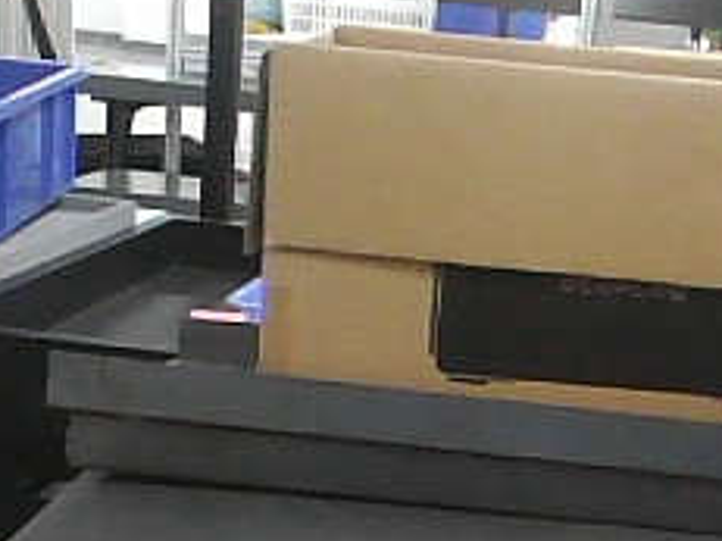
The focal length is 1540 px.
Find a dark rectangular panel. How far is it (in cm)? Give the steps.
Pixel: (620, 339)
Endpoints: (615, 387), (624, 278)
Apparent span = sqrt((624 - 615)**2 + (387 - 278)**2) = 109 px
Real span ~ 7.4 cm
Depth = focal length * real span / apparent span = 1540 * 7.4 / 109 = 104.6 cm
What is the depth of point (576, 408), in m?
0.99
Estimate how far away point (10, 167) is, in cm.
178.5
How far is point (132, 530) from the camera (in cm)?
95.8
